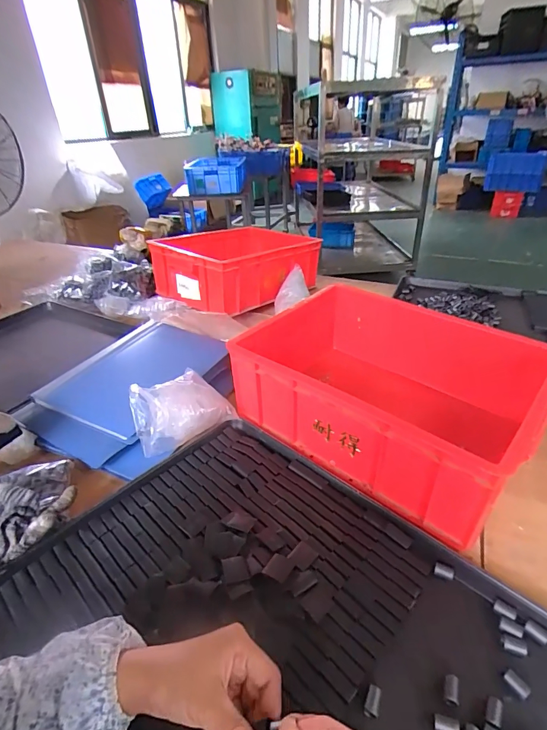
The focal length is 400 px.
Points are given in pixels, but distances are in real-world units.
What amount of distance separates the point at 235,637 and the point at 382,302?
58.2cm

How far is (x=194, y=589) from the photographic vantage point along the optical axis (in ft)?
1.390

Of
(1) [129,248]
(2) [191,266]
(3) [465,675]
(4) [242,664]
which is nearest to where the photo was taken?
(4) [242,664]

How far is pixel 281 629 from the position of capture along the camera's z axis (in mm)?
393

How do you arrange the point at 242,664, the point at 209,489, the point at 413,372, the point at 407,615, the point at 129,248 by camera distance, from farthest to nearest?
1. the point at 129,248
2. the point at 413,372
3. the point at 209,489
4. the point at 407,615
5. the point at 242,664

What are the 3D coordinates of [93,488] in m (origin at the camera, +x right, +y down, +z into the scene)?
(-0.259, 0.177, 0.573)

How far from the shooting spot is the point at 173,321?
932mm

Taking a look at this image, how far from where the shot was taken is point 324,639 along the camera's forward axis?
389mm

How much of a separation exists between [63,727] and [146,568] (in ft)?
0.531

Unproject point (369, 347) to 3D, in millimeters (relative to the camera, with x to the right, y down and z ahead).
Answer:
(192, -35, 795)

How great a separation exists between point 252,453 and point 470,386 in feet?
1.281

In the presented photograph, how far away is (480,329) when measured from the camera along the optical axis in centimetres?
62.9

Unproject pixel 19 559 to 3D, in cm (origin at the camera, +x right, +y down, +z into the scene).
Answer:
(-30.1, 23.1, 47.1)

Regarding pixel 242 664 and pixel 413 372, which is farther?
pixel 413 372

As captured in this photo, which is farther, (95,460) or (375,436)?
(95,460)

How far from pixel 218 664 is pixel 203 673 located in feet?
0.041

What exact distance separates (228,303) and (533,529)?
0.739 meters

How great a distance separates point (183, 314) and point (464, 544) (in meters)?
0.735

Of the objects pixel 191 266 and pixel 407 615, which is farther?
pixel 191 266

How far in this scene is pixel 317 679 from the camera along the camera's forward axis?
364mm

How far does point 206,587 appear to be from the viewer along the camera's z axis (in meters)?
0.424

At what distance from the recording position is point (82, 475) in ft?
1.957

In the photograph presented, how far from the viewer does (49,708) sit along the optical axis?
30.6cm
